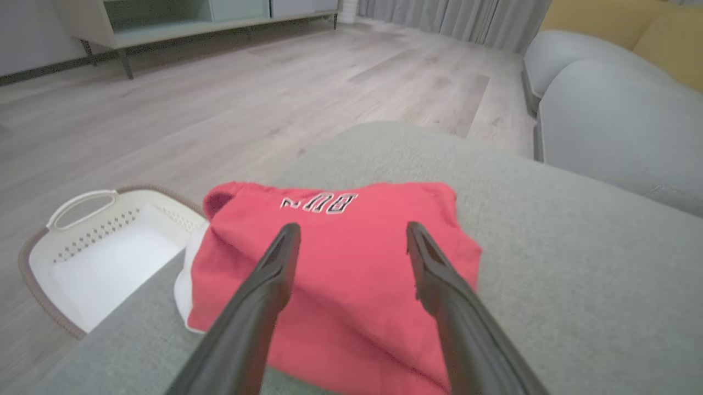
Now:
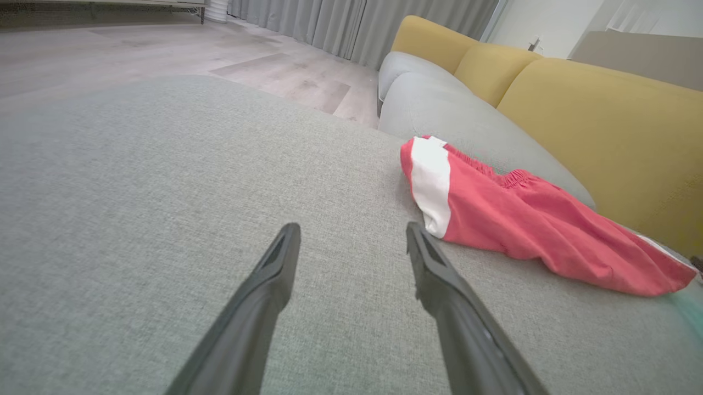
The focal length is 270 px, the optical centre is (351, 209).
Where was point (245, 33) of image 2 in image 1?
[373, 32]
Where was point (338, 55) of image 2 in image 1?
[469, 40]
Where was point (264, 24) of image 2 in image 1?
[390, 18]
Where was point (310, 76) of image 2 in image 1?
[443, 71]
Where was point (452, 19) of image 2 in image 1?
out of view
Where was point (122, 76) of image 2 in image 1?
[276, 95]
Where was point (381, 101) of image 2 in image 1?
[537, 96]
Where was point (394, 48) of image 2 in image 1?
[546, 26]
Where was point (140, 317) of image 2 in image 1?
out of view
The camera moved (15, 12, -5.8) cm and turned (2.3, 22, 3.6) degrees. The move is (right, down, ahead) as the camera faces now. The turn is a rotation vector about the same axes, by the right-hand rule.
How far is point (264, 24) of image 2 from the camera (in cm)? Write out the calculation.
Match in image 1: (390, 18)
Lens distortion: small
Without the rotation = (390, 18) rotated by (-2.3, -22, -3.6) degrees = (273, 30)
Disparity in x = 273 - 264 = 9 px, too small to triangulate
Estimated depth ≈ 322.4 cm
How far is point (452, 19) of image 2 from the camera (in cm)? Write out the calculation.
Match in image 1: out of view, so can't triangulate
Estimated depth ≈ 301.8 cm
